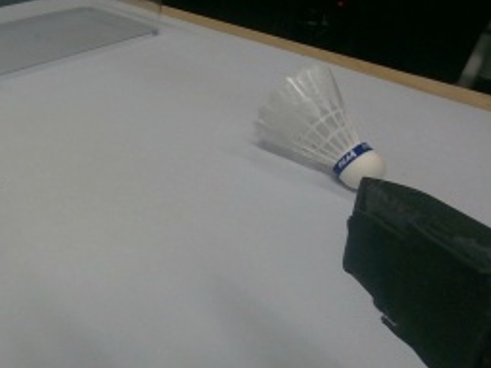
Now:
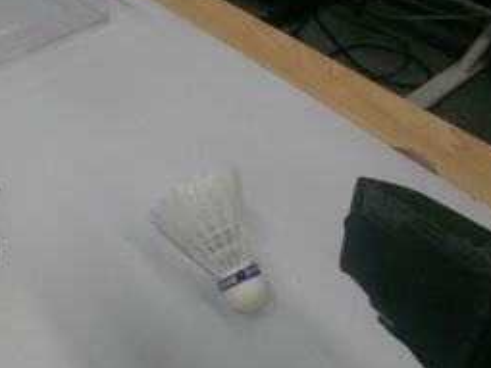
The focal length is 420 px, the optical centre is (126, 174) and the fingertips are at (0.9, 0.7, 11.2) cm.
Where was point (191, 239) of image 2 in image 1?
[297, 137]
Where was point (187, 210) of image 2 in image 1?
[288, 110]
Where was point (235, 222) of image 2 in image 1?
[336, 110]
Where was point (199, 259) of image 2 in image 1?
[308, 153]
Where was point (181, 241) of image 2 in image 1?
[288, 142]
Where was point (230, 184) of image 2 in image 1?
[320, 78]
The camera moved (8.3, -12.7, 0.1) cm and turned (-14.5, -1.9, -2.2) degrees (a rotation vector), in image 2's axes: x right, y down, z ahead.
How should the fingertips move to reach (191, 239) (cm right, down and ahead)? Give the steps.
Same point in image 1: (297, 137)
Lens distortion: small
With the camera's turn undone = (297, 137) rotated by (14.5, 1.9, 2.2) degrees = (327, 31)
Shift in y = 31 - 239 = -208 px
Pixels from centre = 31 - 174 = -143 px
Depth = (focal length * move down - pixels from centre * move ahead) / shift = (420 * (-12.7) - (-143) * 0.1) / (-208) = (-5334 - (-14.3)) / (-208) = -5319.7 / (-208) = 25.6 cm
Right of the camera = (x - centre x) * depth / focal length = (191 - 126) * 25.6 / 420 = 4.0 cm
Down from the camera = (y - centre y) * depth / focal length = (239 - 174) * 25.6 / 420 = 4.0 cm
Offset = (right, down, depth) - fingertips = (4.0, 4.0, 25.6) - (0.9, 0.7, 11.2) = (3.1, 3.3, 14.4) cm
Between the fingers? no
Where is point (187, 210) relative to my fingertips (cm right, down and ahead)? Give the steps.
Same point in image 1: (288, 110)
Lens distortion: small
With the camera's turn undone = (288, 110) rotated by (14.5, 1.9, 2.2) degrees = (322, 0)
Shift in y = 0 - 210 = -210 px
Pixels from centre = 0 - 174 = -174 px
Depth = (focal length * move down - pixels from centre * move ahead) / shift = (420 * (-12.7) - (-174) * 0.1) / (-210) = (-5334 - (-17.4)) / (-210) = -5316.6 / (-210) = 25.3 cm
Right of the camera = (x - centre x) * depth / focal length = (187 - 126) * 25.3 / 420 = 3.7 cm
Down from the camera = (y - centre y) * depth / focal length = (210 - 174) * 25.3 / 420 = 2.2 cm
Offset = (right, down, depth) - fingertips = (3.7, 2.2, 25.3) - (0.9, 0.7, 11.2) = (2.8, 1.5, 14.1) cm
Between the fingers? no
